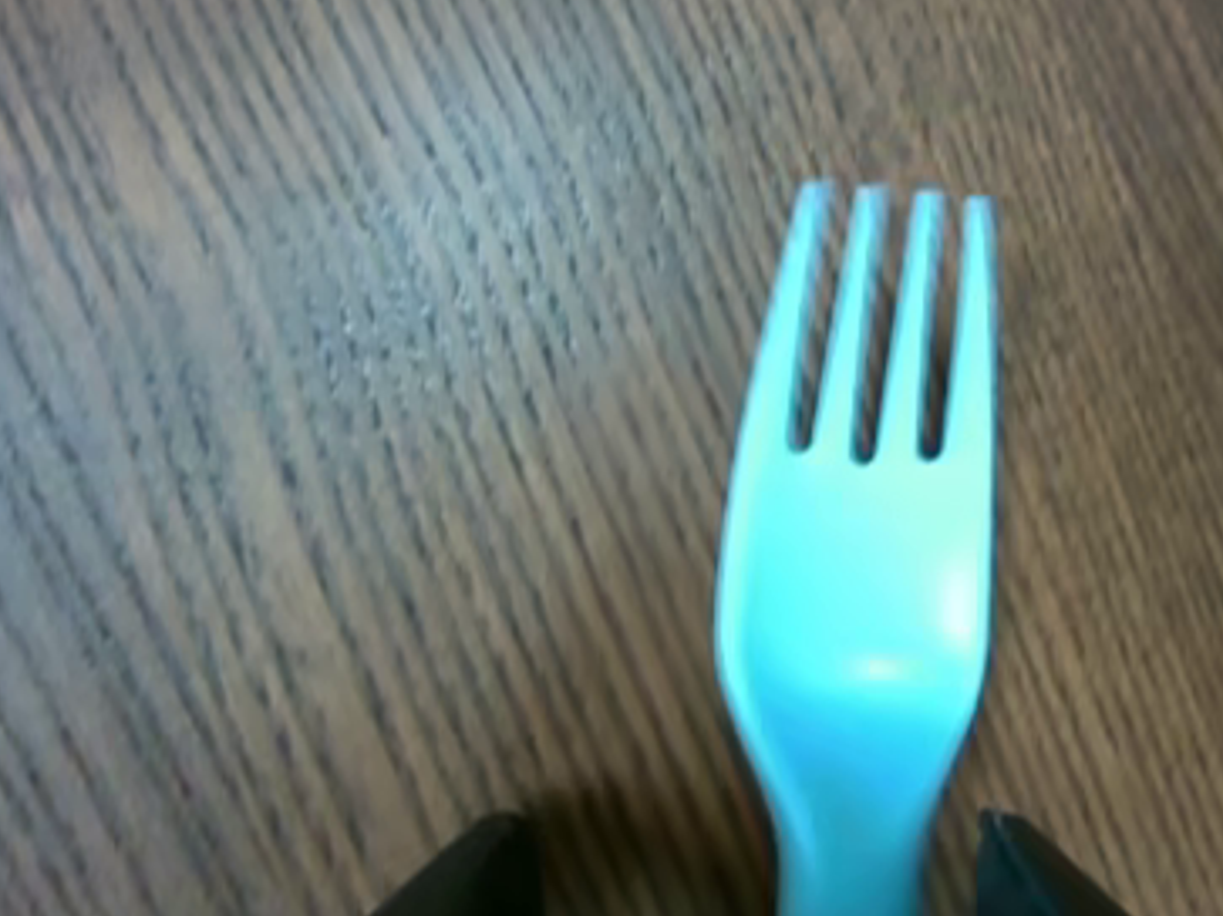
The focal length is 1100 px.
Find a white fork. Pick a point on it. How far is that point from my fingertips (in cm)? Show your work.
Where the fingertips would meet: pixel (752, 868), depth ≈ 9.5 cm
White fork: pixel (854, 567), depth ≈ 10.6 cm
Forward = object depth − fingertip depth = 10.6 − 9.5 = 1.1 cm
Right of the fingertips ≈ 1.0 cm
Down from the fingertips ≈ -2.5 cm
Distance = √(forward² + right² + down²) = √(1.1² + 1.0² + (-2.5)²) = 2.9 cm
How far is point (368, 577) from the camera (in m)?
0.10
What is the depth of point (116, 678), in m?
0.10
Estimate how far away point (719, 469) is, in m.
0.11
